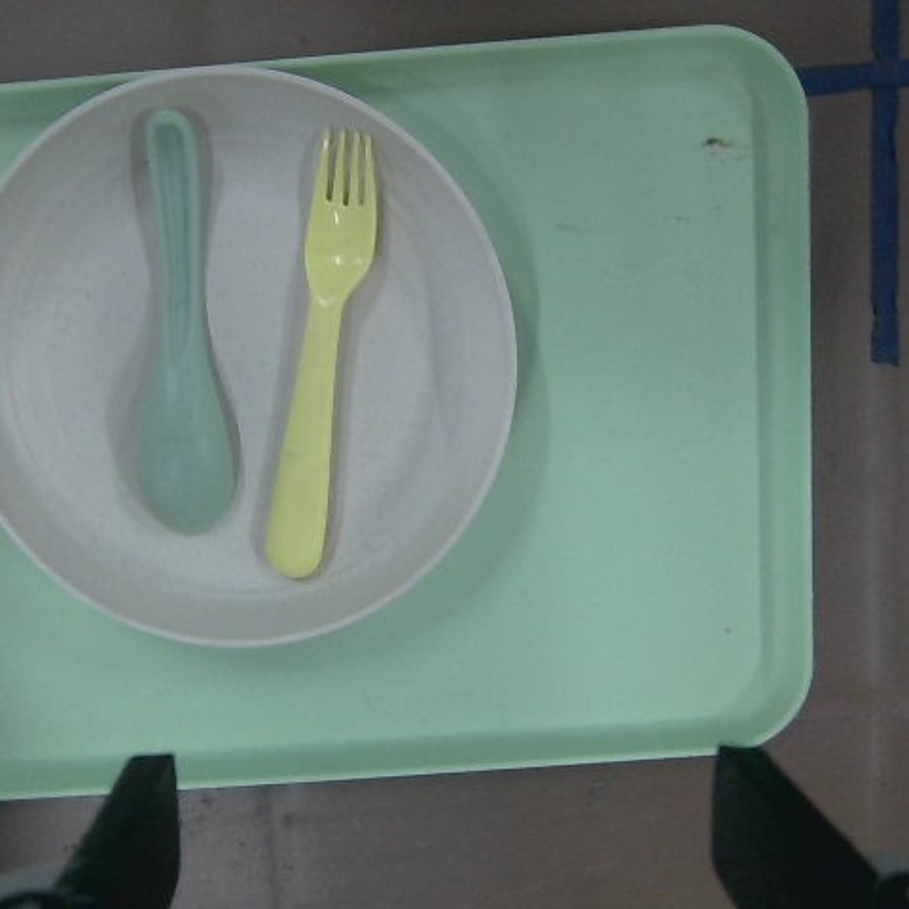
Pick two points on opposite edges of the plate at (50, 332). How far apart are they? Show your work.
Actual size: about 20.2 cm
Edges: (106, 610), (359, 103)
Size in pixels = sqrt((359 - 106)^2 + (610 - 103)^2) = 567 px
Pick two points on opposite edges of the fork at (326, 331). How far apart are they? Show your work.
Actual size: about 16.2 cm
Edges: (292, 576), (355, 133)
Size in pixels = sqrt((355 - 292)^2 + (576 - 133)^2) = 447 px
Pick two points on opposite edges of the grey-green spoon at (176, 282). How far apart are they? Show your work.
Actual size: about 15.3 cm
Edges: (167, 110), (191, 534)
Size in pixels = sqrt((191 - 167)^2 + (534 - 110)^2) = 425 px
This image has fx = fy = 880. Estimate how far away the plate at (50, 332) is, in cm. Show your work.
Distance from the camera = focal length * actual size / size in pixels = 880 * 20.2 / 567 = 31.4 cm
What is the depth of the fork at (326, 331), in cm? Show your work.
Distance from the camera = focal length * actual size / size in pixels = 880 * 16.2 / 447 = 31.9 cm
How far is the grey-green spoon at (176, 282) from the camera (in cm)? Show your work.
Distance from the camera = focal length * actual size / size in pixels = 880 * 15.3 / 425 = 31.7 cm
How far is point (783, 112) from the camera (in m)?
0.311
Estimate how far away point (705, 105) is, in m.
0.315
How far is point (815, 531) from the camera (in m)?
0.337
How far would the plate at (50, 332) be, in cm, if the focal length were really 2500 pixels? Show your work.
Distance from the camera = focal length * actual size / size in pixels = 2500 * 20.2 / 567 = 89.1 cm
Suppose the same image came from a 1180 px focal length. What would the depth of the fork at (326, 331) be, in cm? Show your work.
Distance from the camera = focal length * actual size / size in pixels = 1180 * 16.2 / 447 = 42.8 cm
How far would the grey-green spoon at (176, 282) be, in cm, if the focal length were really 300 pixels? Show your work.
Distance from the camera = focal length * actual size / size in pixels = 300 * 15.3 / 425 = 10.8 cm
